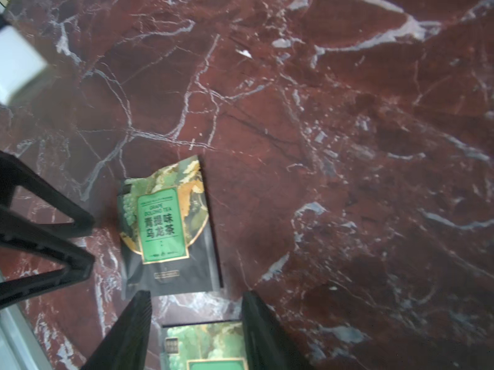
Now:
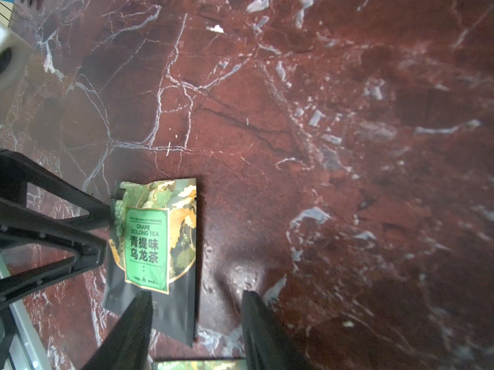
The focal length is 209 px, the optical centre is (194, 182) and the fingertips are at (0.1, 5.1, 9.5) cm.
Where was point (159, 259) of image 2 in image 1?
[175, 229]
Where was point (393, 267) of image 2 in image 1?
[367, 247]
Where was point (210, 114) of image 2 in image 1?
[233, 120]
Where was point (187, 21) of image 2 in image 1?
[219, 40]
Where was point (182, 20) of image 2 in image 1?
[214, 39]
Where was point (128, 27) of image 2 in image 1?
[159, 32]
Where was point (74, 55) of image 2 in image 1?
[95, 44]
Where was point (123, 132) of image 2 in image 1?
[146, 124]
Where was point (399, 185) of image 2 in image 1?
[374, 190]
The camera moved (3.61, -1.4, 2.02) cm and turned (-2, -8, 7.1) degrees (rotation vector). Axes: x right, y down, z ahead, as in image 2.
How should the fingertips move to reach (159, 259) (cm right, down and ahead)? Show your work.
Same point in image 1: (175, 229)
Lens distortion: small
Without the rotation = (175, 229) rotated by (2, 8, -7.1) degrees = (210, 222)
Shift in x = 210 - 159 = 51 px
Pixels from centre = 210 - 194 = 16 px
Depth = (focal length × move right - pixels from centre × move ahead) / shift = (209 × 3.61 - 16 × 2.02) / 51 = (754.49 - 32.32) / 51 = 722.17 / 51 = 14.2 cm
Right of the camera ≈ -2.4 cm
Down from the camera ≈ 4.9 cm
From the fingertips = (right, down, depth) - fingertips = (-2.4, 4.9, 14.2) - (0.1, 5.1, 9.5) = (-2.5, -0.2, 4.7) cm
Between the fingers? no
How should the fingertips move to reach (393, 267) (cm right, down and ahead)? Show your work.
Same point in image 1: (367, 247)
Lens distortion: small
Without the rotation = (367, 247) rotated by (2, 8, -7.1) degrees = (429, 221)
Shift in y = 221 - 267 = -46 px
Pixels from centre = 221 - 182 = 39 px
Depth = (focal length × move down - pixels from centre × move ahead) / shift = (209 × (-1.4) - 39 × 2.02) / (-46) = (-292.6 - 78.78) / (-46) = -371.38 / (-46) = 8.1 cm
Right of the camera ≈ 7.7 cm
Down from the camera ≈ 3.1 cm
From the fingertips = (right, down, depth) - fingertips = (7.7, 3.1, 8.1) - (0.1, 5.1, 9.5) = (7.6, -2.0, -1.4) cm
Between the fingers? no
